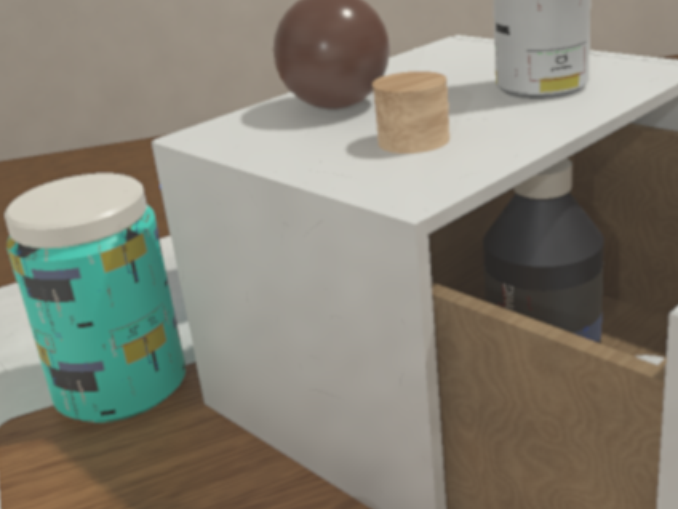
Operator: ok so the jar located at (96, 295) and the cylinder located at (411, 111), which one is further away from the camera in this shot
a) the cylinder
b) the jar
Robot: b)
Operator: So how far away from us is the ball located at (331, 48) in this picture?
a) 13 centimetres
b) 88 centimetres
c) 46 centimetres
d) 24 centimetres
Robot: c)
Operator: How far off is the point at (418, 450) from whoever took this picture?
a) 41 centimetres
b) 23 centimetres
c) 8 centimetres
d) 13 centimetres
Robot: a)
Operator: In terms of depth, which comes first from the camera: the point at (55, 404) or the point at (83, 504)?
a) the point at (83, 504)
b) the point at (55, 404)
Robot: a)
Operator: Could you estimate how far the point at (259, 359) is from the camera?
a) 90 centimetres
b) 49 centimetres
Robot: b)
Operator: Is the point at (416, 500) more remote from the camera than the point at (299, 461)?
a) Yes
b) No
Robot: b)
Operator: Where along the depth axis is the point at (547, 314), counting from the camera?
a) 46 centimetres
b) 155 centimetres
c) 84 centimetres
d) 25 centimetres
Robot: a)
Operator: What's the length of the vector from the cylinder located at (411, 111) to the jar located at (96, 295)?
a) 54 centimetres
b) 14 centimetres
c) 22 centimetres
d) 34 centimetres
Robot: c)
